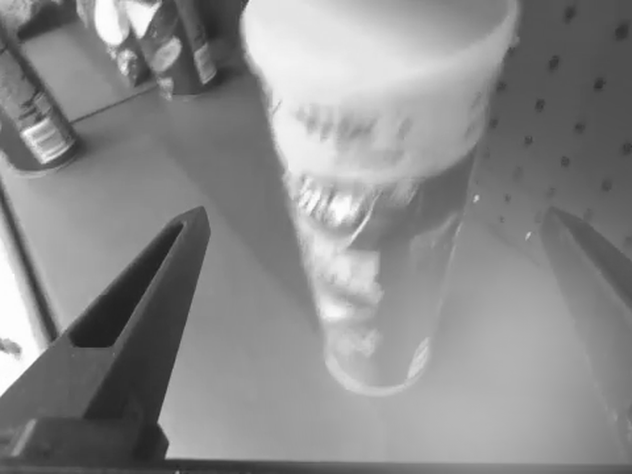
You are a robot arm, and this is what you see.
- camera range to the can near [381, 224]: 14 cm.
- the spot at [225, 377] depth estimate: 28 cm.
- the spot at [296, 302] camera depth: 31 cm.
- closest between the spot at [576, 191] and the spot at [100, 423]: The spot at [100, 423].
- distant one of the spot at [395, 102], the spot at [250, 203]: The spot at [250, 203].
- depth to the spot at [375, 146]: 11 cm.
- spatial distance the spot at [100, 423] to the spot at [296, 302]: 24 cm.
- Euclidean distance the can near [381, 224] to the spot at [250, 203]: 25 cm.
